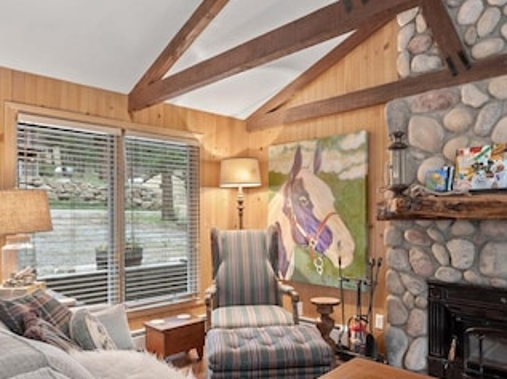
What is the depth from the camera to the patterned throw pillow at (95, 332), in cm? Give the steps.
Opposite edges: (75, 310), (114, 349)
True size across the view ≈ 26.3 cm
Size in pixels = √((114 − 75)² + (349 − 310)²) = 55 px
Focal length ≈ 430 px
Depth = focal length × true size ÷ size in pixels = 430 × 26.3 ÷ 55 = 205.6 cm
